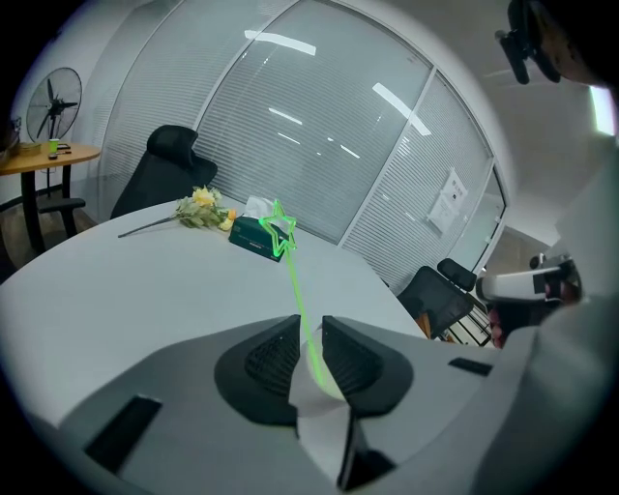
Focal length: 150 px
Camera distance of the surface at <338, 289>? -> Around 440 millimetres.
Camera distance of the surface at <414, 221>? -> Around 939 millimetres.
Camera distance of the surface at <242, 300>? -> Around 241 millimetres.
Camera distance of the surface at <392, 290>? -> Around 1178 millimetres.
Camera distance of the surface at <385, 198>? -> Around 848 millimetres.
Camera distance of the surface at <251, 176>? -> Around 718 millimetres.
